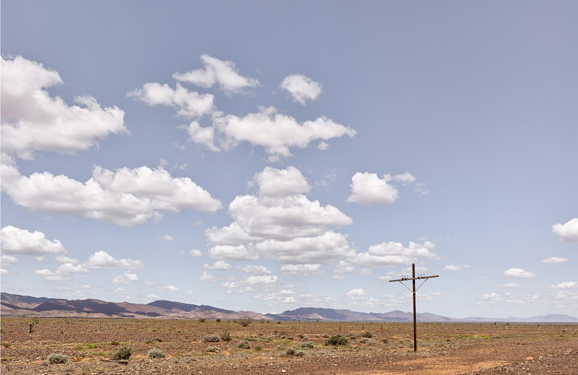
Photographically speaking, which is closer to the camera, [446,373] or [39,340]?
[446,373]

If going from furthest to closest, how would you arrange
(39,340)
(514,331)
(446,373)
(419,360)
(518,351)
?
(514,331)
(39,340)
(518,351)
(419,360)
(446,373)

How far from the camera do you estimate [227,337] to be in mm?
43906

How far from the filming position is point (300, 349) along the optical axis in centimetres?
3156

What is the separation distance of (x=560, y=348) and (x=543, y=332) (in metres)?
50.4

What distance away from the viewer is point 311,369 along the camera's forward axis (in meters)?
22.4

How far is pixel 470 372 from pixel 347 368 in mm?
7011

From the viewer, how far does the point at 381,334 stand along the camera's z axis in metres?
61.4

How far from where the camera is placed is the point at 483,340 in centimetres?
4797

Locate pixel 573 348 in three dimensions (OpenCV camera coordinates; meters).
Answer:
(27.41, 15.48, 35.84)

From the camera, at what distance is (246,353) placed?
3194 cm

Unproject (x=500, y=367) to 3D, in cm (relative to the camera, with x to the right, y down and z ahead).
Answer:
(1317, 1121, 2319)

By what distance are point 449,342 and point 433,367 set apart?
22856 millimetres

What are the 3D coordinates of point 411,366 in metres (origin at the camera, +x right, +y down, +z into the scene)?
(8.03, 11.74, 24.48)

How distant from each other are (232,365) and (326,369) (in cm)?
622

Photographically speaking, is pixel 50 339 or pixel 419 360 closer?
pixel 419 360

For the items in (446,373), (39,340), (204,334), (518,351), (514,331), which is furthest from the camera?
(514,331)

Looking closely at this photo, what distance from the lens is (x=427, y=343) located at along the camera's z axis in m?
42.8

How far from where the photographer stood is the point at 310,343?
1400 inches

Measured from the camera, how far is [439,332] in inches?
2751

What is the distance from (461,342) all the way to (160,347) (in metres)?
34.8

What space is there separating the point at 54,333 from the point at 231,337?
24.0 metres

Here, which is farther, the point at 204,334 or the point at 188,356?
the point at 204,334
